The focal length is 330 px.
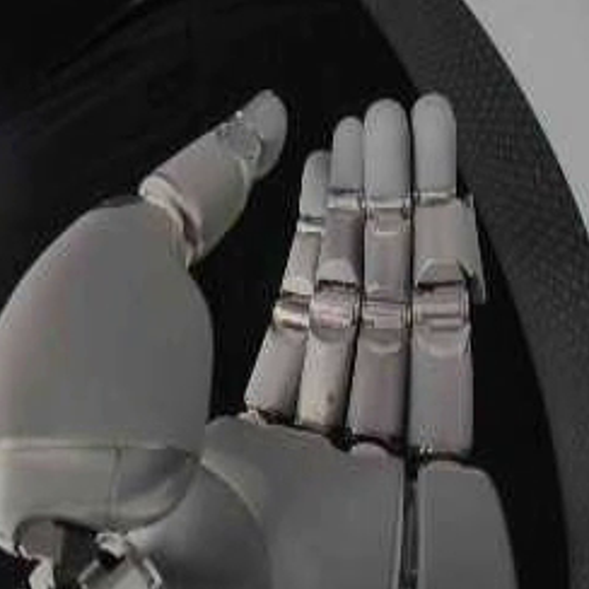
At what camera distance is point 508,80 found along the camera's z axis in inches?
7.93

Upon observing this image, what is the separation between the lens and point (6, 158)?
3.557 ft

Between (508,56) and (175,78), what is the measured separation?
1.09 metres

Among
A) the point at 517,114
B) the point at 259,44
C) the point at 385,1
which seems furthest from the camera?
the point at 259,44

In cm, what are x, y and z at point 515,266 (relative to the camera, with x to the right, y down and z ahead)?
(20.6, -1.3, 27.4)

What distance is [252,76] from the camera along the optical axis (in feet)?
2.98

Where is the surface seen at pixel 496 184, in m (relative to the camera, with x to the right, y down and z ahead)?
(0.189, -0.073, 0.271)

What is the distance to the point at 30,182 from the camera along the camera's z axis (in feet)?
3.34

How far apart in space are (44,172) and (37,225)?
0.20 metres

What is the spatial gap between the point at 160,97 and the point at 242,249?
2.211ft

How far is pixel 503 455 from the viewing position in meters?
0.46

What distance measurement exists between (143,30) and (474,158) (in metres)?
1.36

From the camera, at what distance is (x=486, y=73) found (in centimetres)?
22.4

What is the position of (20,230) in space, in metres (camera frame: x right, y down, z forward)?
(-1.064, -0.170, 0.979)

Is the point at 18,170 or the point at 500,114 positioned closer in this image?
the point at 500,114

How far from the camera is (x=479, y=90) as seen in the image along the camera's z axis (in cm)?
24.4

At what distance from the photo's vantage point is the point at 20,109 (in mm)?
1135

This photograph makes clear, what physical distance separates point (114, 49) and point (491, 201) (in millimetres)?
1454

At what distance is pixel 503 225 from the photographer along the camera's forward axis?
0.28 metres

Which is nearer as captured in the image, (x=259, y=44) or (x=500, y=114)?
(x=500, y=114)

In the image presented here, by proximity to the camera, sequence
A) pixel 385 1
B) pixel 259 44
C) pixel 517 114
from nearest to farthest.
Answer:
1. pixel 517 114
2. pixel 385 1
3. pixel 259 44

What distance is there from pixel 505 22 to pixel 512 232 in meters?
0.14
